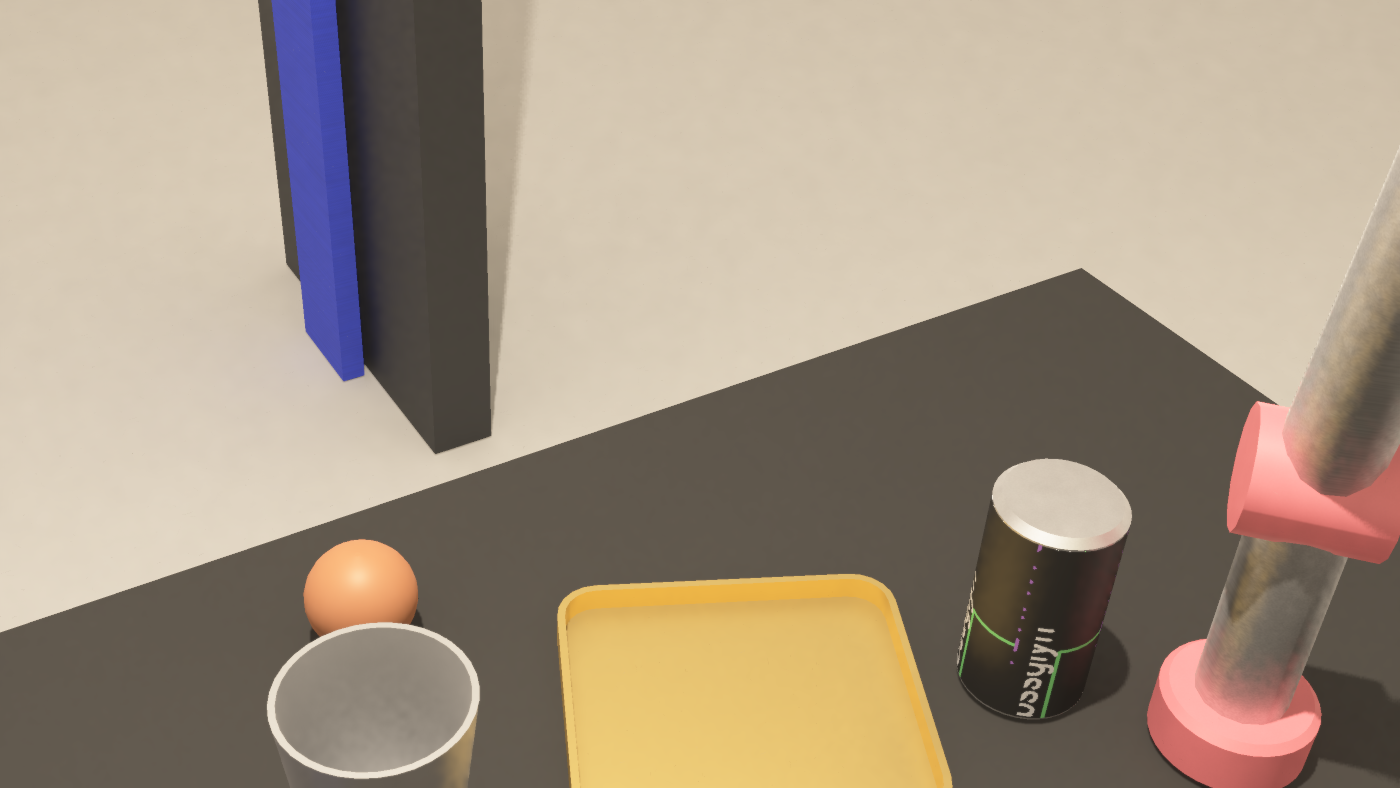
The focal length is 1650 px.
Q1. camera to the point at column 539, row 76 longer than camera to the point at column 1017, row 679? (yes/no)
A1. yes

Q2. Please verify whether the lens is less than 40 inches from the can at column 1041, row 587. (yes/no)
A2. yes

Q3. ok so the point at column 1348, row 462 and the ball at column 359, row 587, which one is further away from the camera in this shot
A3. the ball at column 359, row 587

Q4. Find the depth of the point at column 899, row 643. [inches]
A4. 33.6 inches

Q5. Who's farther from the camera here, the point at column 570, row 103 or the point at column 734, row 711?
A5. the point at column 570, row 103

